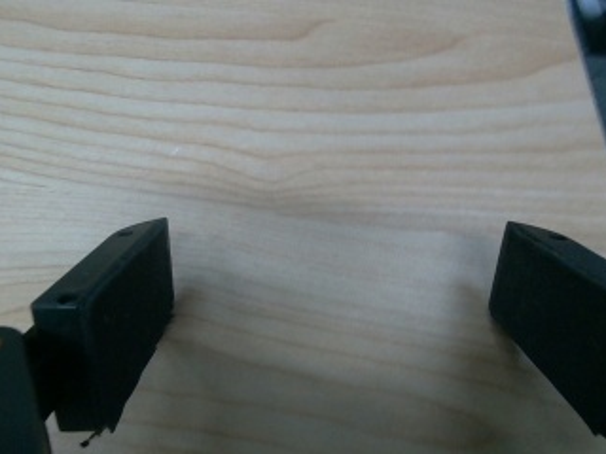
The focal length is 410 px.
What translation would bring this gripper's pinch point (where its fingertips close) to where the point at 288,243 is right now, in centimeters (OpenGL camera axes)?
(-0.9, 0.2, 0.1)

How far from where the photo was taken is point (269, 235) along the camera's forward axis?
4.44 inches

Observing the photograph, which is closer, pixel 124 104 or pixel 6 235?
pixel 6 235

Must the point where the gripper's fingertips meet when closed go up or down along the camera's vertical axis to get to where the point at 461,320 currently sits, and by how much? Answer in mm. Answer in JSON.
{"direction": "down", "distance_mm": 17}

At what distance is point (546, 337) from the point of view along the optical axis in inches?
3.08

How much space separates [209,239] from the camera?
0.367 ft

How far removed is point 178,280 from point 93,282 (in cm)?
4.3

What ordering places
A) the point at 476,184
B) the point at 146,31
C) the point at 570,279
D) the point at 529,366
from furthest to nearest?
the point at 146,31 → the point at 476,184 → the point at 529,366 → the point at 570,279

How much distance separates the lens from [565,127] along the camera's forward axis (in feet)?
0.441

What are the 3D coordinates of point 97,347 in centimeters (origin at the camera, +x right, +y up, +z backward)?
(-3.2, -1.9, -6.2)

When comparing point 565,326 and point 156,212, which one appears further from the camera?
point 156,212

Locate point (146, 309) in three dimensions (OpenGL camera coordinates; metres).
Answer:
(-0.030, -0.016, -0.078)

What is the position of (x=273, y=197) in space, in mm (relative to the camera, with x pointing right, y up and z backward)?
(-9, 8, -118)

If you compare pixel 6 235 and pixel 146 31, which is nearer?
pixel 6 235

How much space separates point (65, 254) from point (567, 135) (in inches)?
6.08

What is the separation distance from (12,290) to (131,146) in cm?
5.2

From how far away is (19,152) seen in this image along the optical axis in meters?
0.123

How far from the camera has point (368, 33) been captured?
0.499 feet

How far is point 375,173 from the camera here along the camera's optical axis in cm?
12.4

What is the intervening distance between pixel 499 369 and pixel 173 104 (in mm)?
121

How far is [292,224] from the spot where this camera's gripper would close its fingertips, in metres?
0.011

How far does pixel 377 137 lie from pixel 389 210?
27 millimetres

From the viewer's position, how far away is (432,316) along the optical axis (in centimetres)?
10.5

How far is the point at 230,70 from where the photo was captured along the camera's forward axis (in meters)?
0.141

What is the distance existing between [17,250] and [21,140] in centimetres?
3.9

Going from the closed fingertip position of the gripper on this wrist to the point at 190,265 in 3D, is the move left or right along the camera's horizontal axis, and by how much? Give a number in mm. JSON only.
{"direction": "left", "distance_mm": 35}

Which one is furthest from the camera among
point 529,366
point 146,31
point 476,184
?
point 146,31
